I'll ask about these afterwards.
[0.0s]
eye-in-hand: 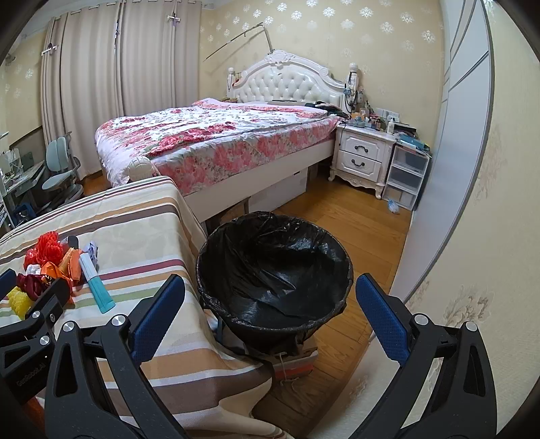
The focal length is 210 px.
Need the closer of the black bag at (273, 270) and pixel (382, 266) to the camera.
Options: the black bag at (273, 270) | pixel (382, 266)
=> the black bag at (273, 270)
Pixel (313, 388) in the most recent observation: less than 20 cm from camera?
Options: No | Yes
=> No
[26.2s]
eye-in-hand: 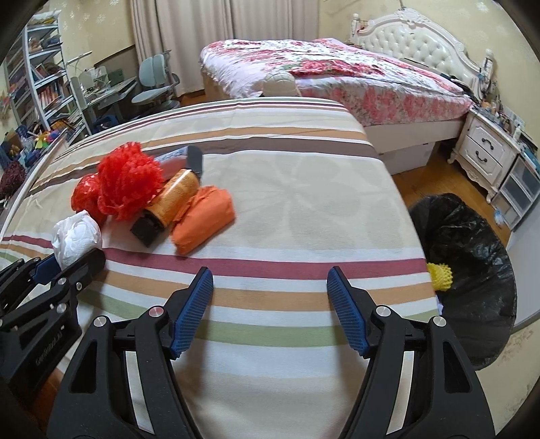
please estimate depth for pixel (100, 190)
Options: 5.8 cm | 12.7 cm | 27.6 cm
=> 12.7 cm
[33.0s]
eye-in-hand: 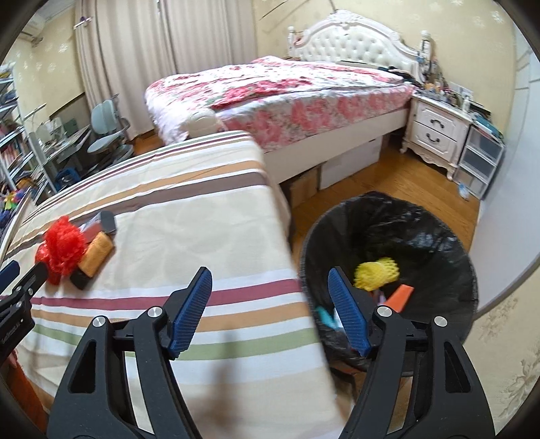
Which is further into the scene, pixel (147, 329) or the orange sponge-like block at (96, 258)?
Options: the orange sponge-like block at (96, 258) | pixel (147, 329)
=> the orange sponge-like block at (96, 258)
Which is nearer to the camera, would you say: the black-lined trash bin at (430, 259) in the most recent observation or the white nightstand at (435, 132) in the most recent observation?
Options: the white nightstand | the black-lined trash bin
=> the black-lined trash bin
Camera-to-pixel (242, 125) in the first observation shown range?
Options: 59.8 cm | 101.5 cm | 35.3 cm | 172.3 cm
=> 101.5 cm
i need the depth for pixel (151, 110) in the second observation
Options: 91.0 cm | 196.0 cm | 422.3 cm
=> 196.0 cm
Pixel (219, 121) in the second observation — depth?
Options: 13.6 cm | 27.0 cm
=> 27.0 cm
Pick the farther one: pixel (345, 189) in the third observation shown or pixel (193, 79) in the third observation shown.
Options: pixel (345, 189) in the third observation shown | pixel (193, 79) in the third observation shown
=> pixel (193, 79) in the third observation shown
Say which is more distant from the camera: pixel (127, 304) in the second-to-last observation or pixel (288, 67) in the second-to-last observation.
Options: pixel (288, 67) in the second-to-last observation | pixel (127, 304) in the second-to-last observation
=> pixel (288, 67) in the second-to-last observation
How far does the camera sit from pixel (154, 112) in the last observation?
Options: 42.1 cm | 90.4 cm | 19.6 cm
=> 90.4 cm
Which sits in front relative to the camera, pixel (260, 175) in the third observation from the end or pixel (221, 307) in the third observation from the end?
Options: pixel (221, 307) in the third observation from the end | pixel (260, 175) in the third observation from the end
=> pixel (221, 307) in the third observation from the end
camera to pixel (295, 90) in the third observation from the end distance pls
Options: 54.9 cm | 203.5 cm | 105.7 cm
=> 203.5 cm
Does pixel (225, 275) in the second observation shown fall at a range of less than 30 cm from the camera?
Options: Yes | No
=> Yes
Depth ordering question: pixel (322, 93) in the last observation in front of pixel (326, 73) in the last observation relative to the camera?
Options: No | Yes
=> Yes
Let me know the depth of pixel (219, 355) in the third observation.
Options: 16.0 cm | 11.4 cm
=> 11.4 cm
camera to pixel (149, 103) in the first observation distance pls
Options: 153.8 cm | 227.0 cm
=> 227.0 cm
